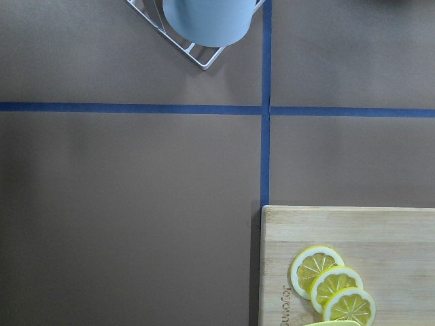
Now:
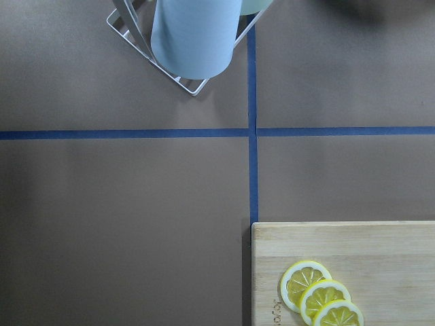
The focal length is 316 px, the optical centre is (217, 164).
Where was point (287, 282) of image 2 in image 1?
[298, 267]
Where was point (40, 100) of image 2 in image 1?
[40, 69]
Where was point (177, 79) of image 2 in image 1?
[187, 50]
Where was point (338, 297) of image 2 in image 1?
[350, 285]
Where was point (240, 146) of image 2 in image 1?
[252, 125]
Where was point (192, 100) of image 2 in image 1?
[203, 74]
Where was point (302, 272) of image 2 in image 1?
[313, 257]
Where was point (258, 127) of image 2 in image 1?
[272, 105]
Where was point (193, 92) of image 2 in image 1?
[204, 65]
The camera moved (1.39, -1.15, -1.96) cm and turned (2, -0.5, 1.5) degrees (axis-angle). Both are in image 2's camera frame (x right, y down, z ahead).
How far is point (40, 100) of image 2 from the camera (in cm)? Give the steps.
Same point in image 1: (40, 69)
Lens distortion: small
Without the rotation = (40, 69) rotated by (-2, 0.5, -1.5) degrees = (43, 86)
Disparity in y = 86 - 100 = -14 px
Pixels from centre = 86 - 164 = -78 px
Depth = (focal length × move down - pixels from centre × move ahead) / disparity = (316 × (-1.15) - (-78) × (-1.96)) / (-14) = (-363.4 - 152.88) / (-14) = -516.28 / (-14) = 36.9 cm
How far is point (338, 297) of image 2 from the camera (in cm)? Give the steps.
Same point in image 1: (350, 285)
Lens distortion: small
Without the rotation = (350, 285) rotated by (-2, 0.5, -1.5) degrees = (358, 295)
Disparity in x = 358 - 338 = 20 px
Pixels from centre = 358 - 217 = 141 px
Depth = (focal length × move right - pixels from centre × move ahead) / disparity = (316 × 1.39 - 141 × (-1.96)) / 20 = (439.24 - (-276.36)) / 20 = 715.6 / 20 = 35.8 cm
